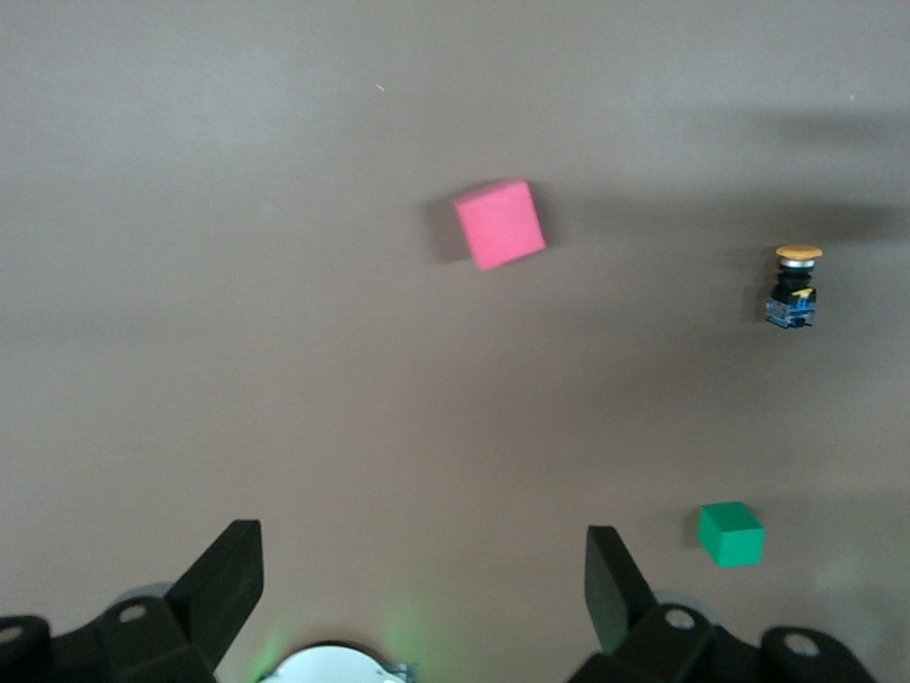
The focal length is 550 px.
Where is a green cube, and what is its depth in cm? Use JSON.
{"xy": [731, 534], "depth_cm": 61.0}
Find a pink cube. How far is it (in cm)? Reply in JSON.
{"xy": [498, 214], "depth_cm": 46.1}
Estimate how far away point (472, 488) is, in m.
0.62
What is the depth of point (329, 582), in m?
0.65
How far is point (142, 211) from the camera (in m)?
0.49
